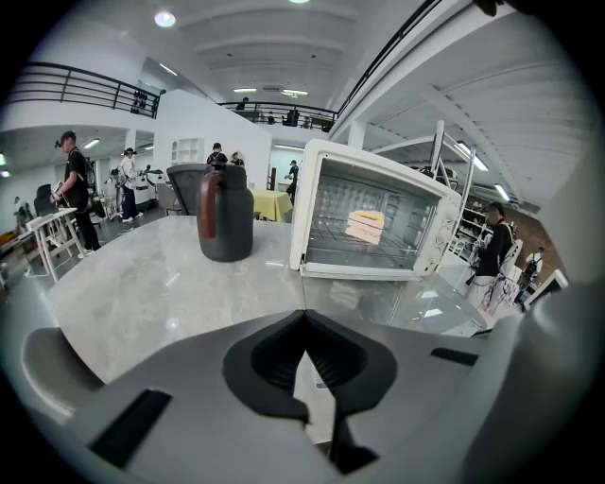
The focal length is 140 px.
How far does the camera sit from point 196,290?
0.218m

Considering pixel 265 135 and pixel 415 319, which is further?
pixel 265 135

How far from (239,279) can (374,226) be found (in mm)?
316

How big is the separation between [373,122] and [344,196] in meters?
3.387

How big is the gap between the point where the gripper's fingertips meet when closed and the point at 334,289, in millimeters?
191

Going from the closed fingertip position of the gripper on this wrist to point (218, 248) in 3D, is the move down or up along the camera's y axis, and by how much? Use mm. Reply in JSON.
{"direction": "up", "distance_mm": 40}

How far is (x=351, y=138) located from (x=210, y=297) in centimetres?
319.0

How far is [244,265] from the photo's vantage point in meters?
0.318

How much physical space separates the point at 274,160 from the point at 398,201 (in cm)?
532.3

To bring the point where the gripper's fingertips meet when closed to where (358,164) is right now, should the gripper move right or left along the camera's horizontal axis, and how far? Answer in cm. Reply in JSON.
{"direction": "right", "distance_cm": 8.9}

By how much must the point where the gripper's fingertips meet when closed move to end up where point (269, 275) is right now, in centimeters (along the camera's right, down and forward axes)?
(-7.9, 1.9, 19.0)

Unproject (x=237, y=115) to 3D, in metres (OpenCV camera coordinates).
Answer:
(-1.595, -3.107, 2.654)

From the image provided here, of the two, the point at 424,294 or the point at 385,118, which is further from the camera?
the point at 385,118

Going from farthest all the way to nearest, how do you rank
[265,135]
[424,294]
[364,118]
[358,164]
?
[265,135] → [364,118] → [424,294] → [358,164]

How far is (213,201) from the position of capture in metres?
0.207

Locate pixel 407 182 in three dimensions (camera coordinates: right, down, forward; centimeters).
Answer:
(21.3, -12.0, 24.0)

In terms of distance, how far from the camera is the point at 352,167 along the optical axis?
243 mm

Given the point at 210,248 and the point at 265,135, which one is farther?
the point at 265,135

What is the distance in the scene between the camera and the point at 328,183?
1.500 ft

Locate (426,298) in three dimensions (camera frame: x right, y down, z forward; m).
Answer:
(0.316, 0.144, 0.282)

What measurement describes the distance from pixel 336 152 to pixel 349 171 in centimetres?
8.9

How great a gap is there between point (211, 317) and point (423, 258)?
486 millimetres

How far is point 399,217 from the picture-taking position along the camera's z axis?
1.355 feet

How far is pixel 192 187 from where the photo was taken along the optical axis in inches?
27.18

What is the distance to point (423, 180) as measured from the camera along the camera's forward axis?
0.229 metres

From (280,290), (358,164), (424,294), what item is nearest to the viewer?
(358,164)

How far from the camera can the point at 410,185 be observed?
9.96 inches
